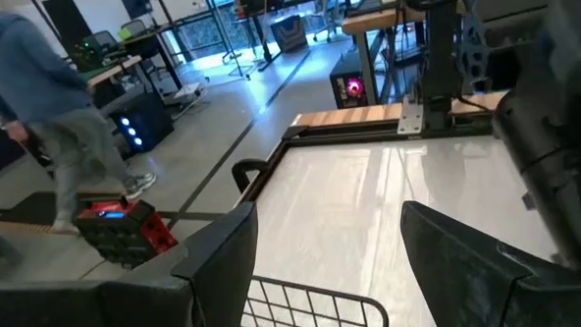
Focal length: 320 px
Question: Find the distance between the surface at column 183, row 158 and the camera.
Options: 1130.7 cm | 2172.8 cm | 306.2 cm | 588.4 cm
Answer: 306.2 cm

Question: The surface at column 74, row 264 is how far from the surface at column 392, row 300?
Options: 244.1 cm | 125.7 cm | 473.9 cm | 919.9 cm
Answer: 244.1 cm

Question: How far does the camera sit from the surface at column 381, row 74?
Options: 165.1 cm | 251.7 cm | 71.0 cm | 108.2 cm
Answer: 251.7 cm

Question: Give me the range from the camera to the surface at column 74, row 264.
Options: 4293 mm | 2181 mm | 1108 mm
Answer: 2181 mm

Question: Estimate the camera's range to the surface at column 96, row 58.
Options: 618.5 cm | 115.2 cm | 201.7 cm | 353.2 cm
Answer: 353.2 cm

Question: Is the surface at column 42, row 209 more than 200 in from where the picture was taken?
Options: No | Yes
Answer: No

